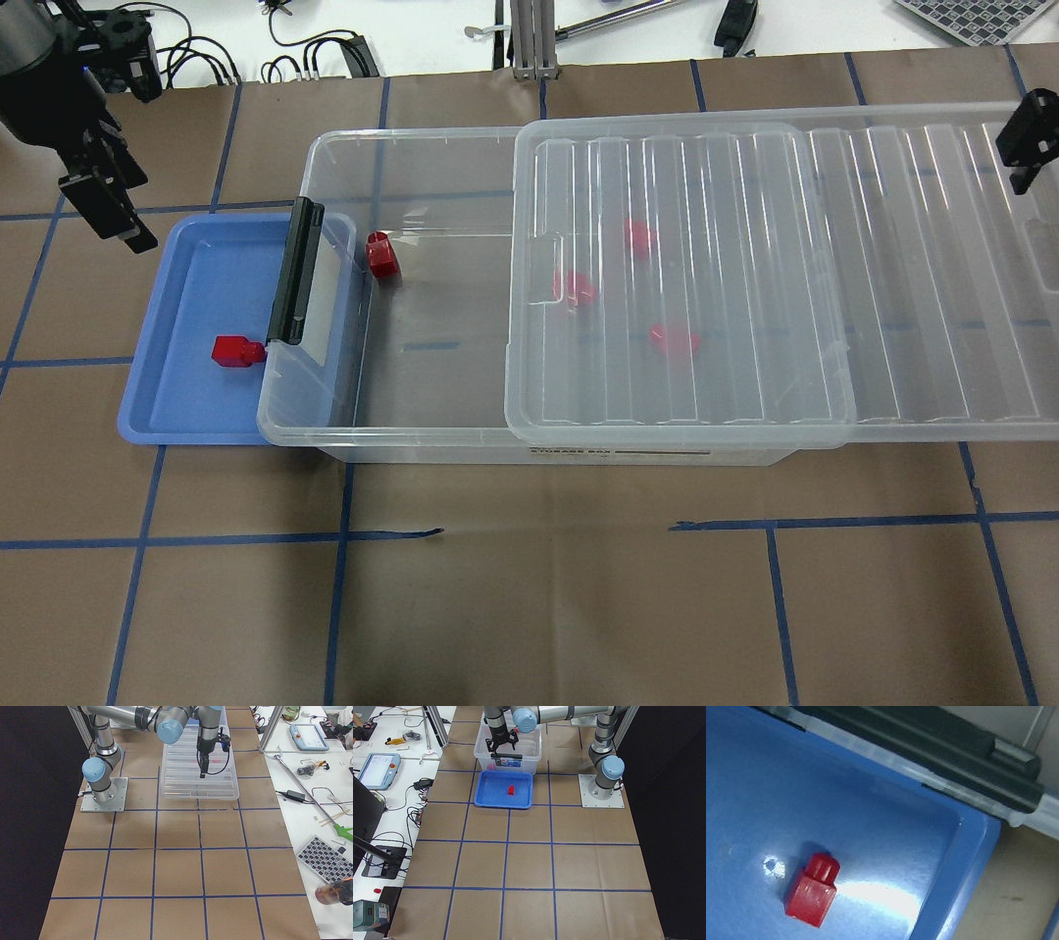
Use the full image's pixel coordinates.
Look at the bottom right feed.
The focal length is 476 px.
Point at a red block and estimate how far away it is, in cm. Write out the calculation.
Location: (813, 890)
Edge pixels: (801, 920), (828, 854)
Size in pixels = √((828 − 801)² + (920 − 854)²) = 71 px
True size ≈ 6.1 cm
Distance = focal length × true size ÷ size in pixels = 476 × 6.1 ÷ 71 = 40.9 cm
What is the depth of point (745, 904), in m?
0.42
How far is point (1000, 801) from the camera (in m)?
0.25
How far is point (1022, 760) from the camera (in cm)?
25.1
